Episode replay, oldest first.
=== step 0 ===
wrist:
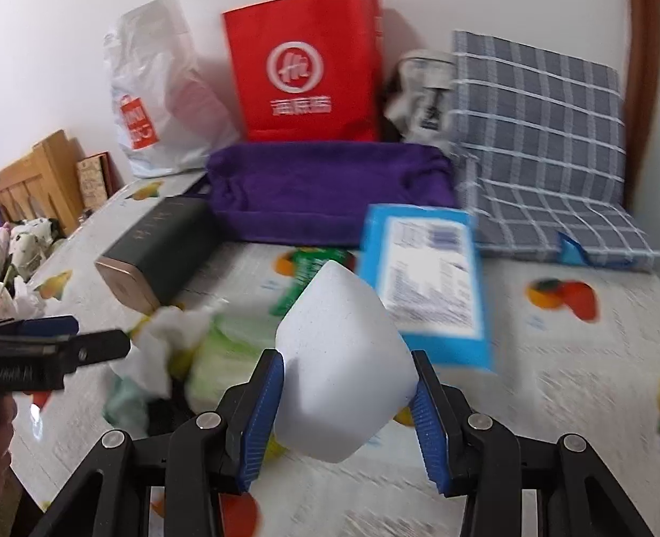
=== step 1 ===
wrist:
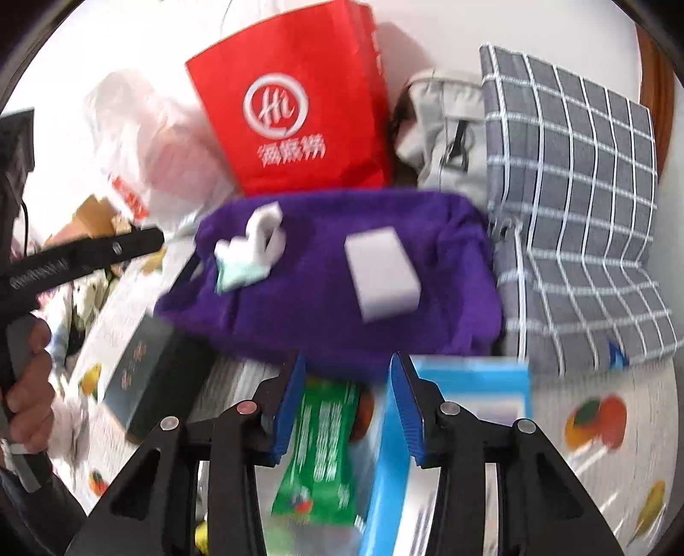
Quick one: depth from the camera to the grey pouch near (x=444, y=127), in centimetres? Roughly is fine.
24
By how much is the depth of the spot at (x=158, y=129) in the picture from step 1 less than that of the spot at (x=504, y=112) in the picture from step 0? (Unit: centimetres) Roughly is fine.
9
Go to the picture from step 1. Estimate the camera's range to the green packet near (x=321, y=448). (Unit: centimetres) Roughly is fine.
16
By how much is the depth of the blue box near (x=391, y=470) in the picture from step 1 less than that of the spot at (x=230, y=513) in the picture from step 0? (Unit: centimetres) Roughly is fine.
5
